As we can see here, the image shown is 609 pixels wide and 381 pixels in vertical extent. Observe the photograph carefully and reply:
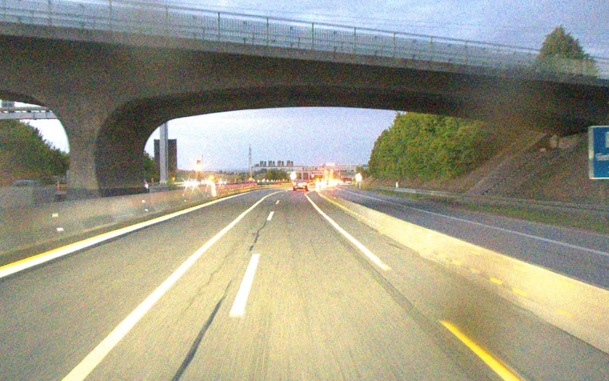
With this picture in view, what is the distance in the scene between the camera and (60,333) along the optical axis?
6.58 m

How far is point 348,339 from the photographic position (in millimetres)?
6518

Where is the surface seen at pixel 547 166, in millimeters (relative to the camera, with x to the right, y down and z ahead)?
(15796, -1505, 44596)

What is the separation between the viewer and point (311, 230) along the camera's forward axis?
782 inches

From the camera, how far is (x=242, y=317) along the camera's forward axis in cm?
749

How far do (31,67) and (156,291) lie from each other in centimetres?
2339

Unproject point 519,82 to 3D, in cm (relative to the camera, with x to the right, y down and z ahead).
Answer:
(1318, -631, 4181)

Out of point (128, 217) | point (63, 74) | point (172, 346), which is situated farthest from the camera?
point (63, 74)

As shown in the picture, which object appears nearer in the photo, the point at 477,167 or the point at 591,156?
the point at 591,156

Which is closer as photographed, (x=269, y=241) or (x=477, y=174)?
(x=269, y=241)

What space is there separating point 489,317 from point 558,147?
49939 mm

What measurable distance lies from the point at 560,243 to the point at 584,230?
5397 millimetres

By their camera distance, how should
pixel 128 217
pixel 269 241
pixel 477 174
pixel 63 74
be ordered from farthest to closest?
pixel 477 174 > pixel 63 74 > pixel 128 217 > pixel 269 241

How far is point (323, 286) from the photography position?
959 centimetres

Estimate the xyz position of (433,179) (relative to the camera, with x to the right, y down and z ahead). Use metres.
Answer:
(14.32, -1.20, 75.89)

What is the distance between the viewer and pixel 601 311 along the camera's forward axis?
645 cm

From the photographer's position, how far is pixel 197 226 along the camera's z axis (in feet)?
68.2

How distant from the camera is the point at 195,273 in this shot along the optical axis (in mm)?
10780

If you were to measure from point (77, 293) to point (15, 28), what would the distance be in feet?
70.0

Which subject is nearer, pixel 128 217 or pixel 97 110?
pixel 128 217

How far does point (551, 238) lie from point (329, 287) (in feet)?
34.3

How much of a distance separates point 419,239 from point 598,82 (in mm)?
33858

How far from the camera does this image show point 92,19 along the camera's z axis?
93.6ft
